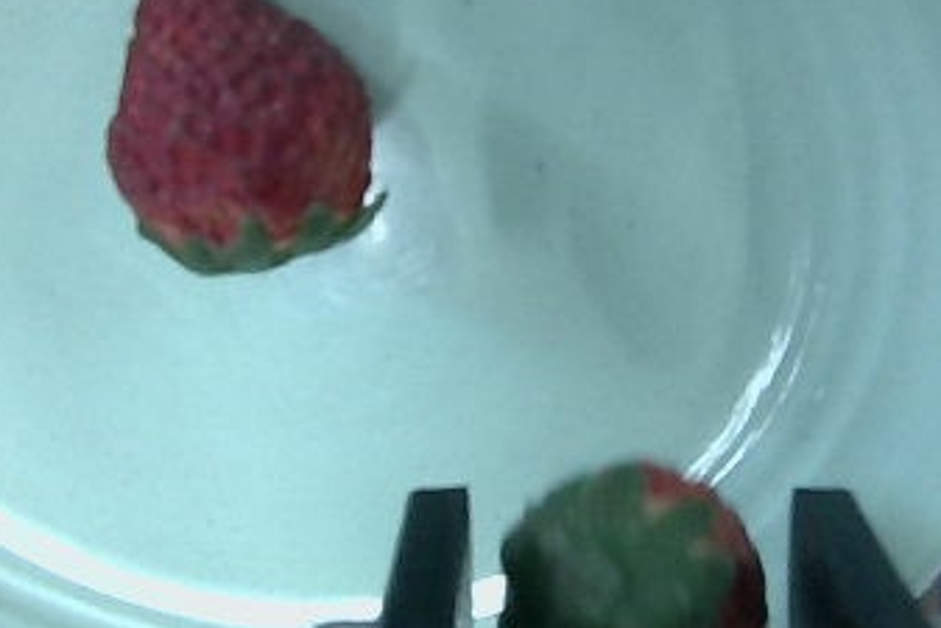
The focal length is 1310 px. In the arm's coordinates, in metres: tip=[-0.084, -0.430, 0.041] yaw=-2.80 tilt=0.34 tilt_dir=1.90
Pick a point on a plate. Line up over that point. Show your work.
Plate: at (799, 140)
Where the gripper would land: (636, 563)
Gap right in the picture ≈ 0.021 m
Gap up in the picture ≈ 0.039 m
Picture right, in the arm's axes = (cos(yaw), sin(yaw)) = (cos(-2.80), sin(-2.80)) = (-0.942, -0.335)
Picture up, in the arm's axes = (-sin(yaw), cos(yaw)) = (0.335, -0.942)
Move = gap right × picture right + gap up × picture up = 0.021 × (-0.942, -0.335) + 0.039 × (0.335, -0.942) = (-0.007, -0.044) m
Goal = tip + move = (-0.084, -0.430) + (-0.007, -0.044) = (-0.091, -0.474) m
Length of the move = √((-0.007)² + (-0.044)²) = 0.045 m
Lined up before the move (within 0.02 m)? 0.045 ≥ 0.02, so no
